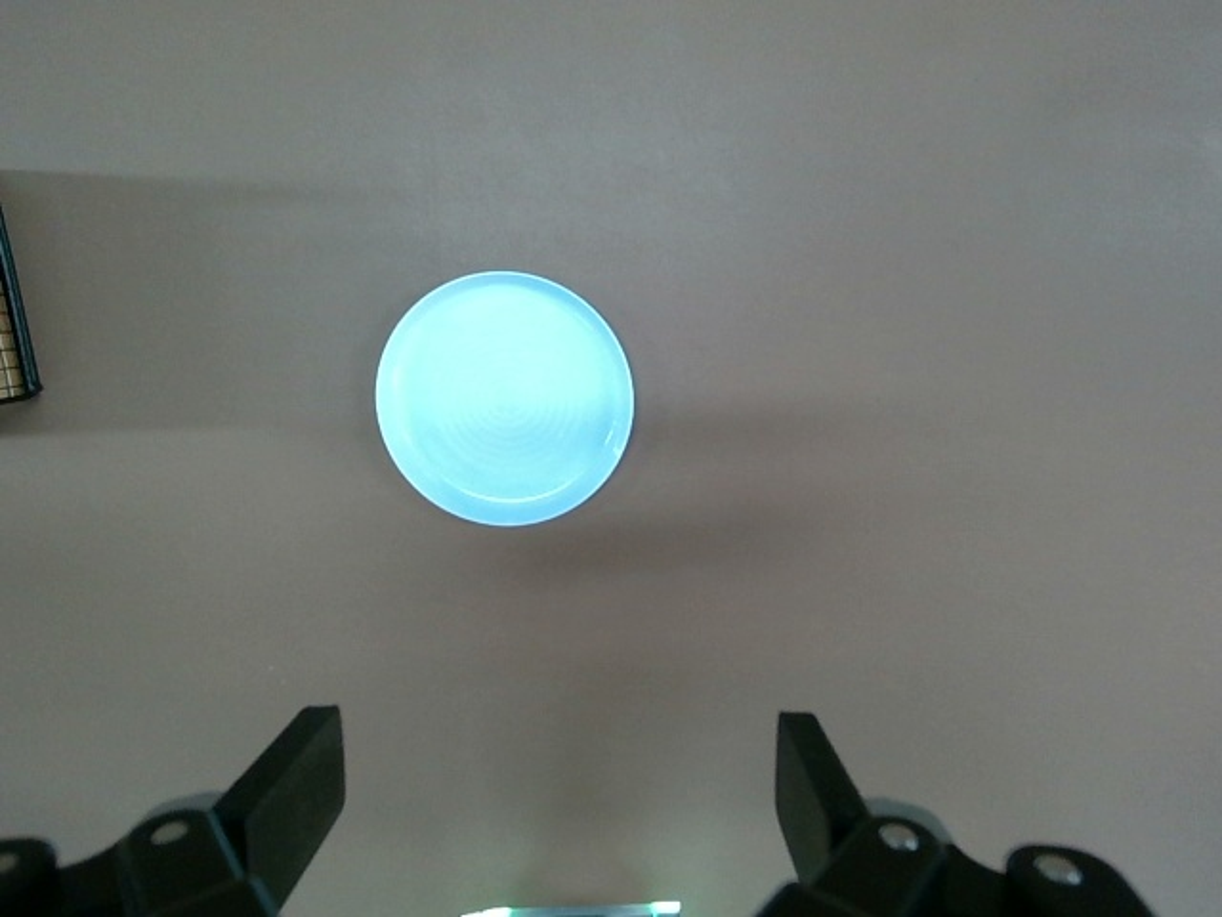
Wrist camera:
The plate located at (503,400) has a width of 18.5 cm.
